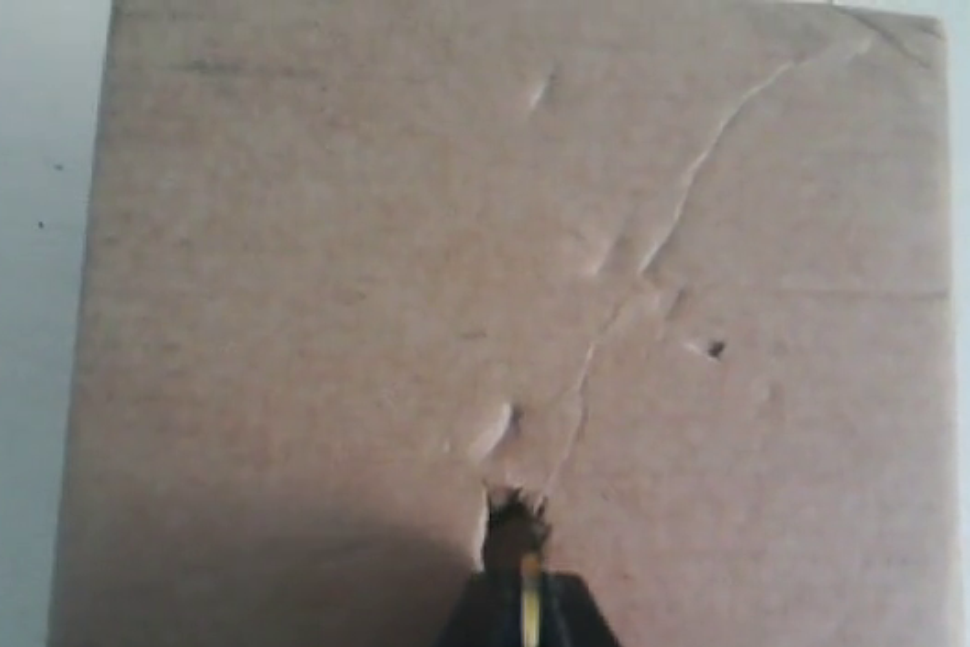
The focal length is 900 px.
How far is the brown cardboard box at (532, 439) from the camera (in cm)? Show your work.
Real size: about 13.0 cm
Opposite edges: (70, 439), (950, 439)
Size in the image = 950 - 70 = 880 px
Distance from the camera = focal length * real size / size in the image = 900 * 13.0 / 880 = 13.3 cm
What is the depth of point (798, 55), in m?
0.145
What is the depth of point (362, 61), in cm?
14.0
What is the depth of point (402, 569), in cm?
13.2
